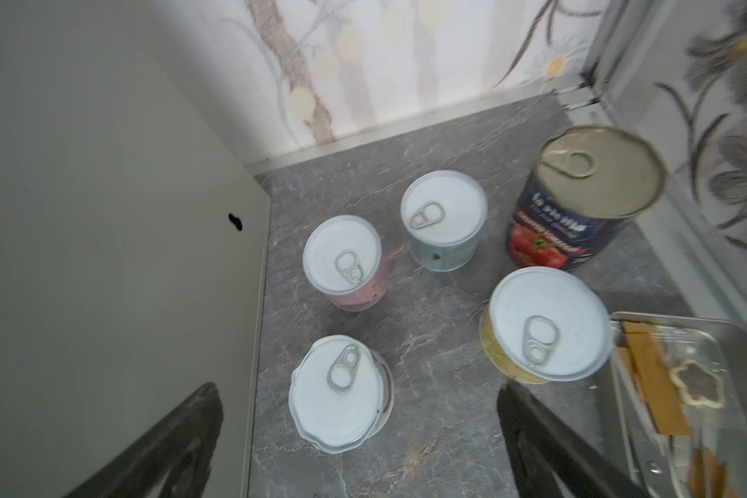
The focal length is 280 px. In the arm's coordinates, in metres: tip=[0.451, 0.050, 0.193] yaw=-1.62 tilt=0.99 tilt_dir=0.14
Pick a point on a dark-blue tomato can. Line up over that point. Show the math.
Dark-blue tomato can: at (584, 194)
Where the gripper would land: (412, 401)
Error right in the picture ~ 0.135 m
Error up in the picture ~ 0.113 m
Picture right, in the arm's axes = (cos(yaw), sin(yaw)) = (cos(-1.62), sin(-1.62)) = (-0.049, -0.999)
Picture up, in the arm's axes = (-sin(yaw), cos(yaw)) = (0.999, -0.049)
Move = error right * picture right + error up * picture up = 0.135 * (-0.049, -0.999) + 0.113 * (0.999, -0.049) = (0.106, -0.140) m
Goal = tip + move = (0.451, 0.050) + (0.106, -0.140) = (0.557, -0.090) m
Distance to move = sqrt(0.106**2 + (-0.140)**2) = 0.176 m
Already lined up (within 0.02 m)? 0.176 >= 0.02, so no
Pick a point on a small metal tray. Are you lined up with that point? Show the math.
Small metal tray: at (679, 321)
Where the gripper would land: (412, 401)
Error right in the picture ~ 0.213 m
Error up in the picture ~ 0.050 m
Picture right, in the arm's axes = (cos(yaw), sin(yaw)) = (cos(-1.62), sin(-1.62)) = (-0.049, -0.999)
Picture up, in the arm's axes = (-sin(yaw), cos(yaw)) = (0.999, -0.049)
Move = error right * picture right + error up * picture up = 0.213 * (-0.049, -0.999) + 0.050 * (0.999, -0.049) = (0.040, -0.215) m
Goal = tip + move = (0.451, 0.050) + (0.040, -0.215) = (0.491, -0.165) m
Distance to move = sqrt(0.040**2 + (-0.215)**2) = 0.219 m
Lined up (within 0.02 m)? 0.219 >= 0.02, so no
